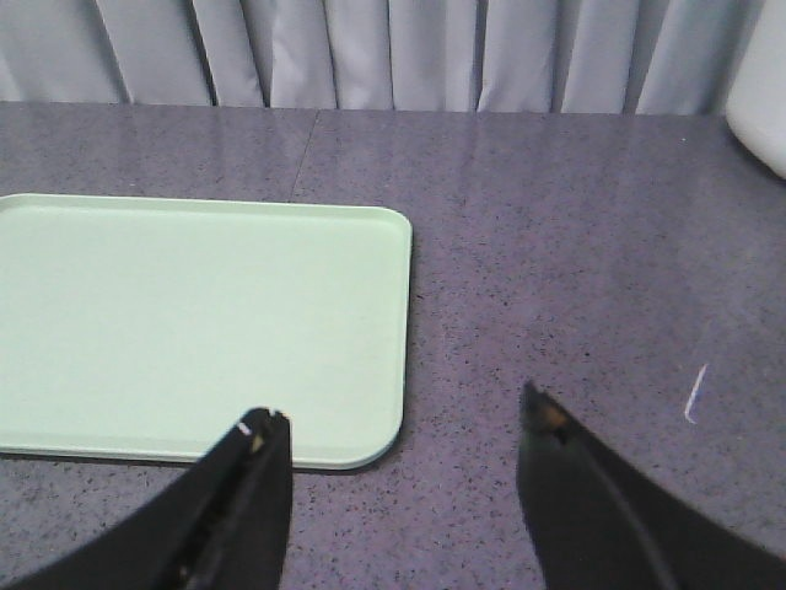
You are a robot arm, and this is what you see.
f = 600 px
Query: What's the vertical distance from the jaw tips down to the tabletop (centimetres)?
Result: 19.6 cm
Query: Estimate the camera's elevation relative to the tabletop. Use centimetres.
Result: 29.3 cm
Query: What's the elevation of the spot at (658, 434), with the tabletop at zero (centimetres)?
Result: 0.0 cm
